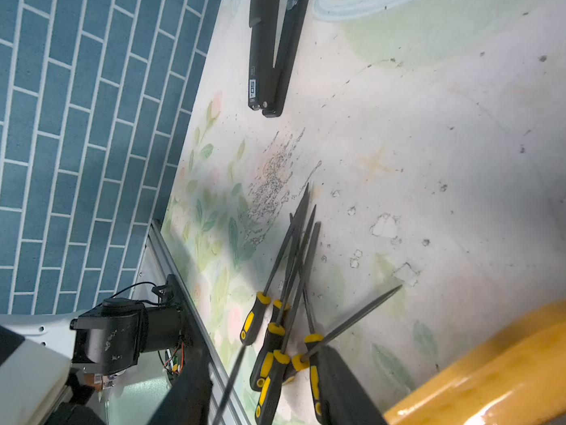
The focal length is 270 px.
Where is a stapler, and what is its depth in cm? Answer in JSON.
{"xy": [278, 1], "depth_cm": 30.5}
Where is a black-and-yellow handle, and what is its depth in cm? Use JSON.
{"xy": [254, 321], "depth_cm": 29.8}
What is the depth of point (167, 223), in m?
0.594
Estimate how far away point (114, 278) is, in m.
0.685
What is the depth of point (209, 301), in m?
0.402
